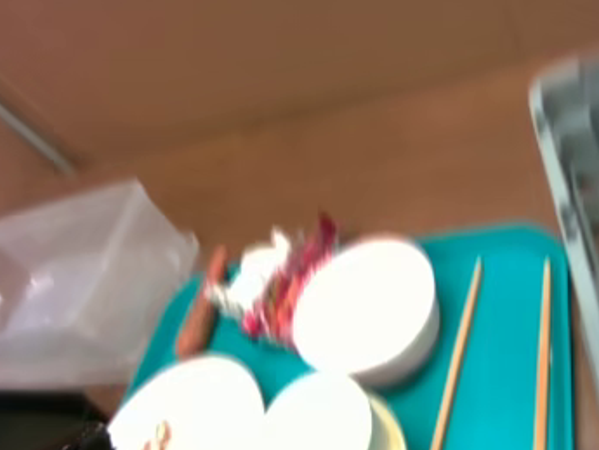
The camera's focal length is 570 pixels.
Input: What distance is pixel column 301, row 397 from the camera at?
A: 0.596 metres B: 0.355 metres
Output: B
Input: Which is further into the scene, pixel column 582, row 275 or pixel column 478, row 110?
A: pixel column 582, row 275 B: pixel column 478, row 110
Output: B
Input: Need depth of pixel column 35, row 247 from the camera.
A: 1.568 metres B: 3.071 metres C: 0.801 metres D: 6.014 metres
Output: C
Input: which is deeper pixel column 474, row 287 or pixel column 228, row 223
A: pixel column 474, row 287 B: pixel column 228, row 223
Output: B
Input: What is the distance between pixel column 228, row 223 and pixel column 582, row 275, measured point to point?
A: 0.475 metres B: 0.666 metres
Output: A
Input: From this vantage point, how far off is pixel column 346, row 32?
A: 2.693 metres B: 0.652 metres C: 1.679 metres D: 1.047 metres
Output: B
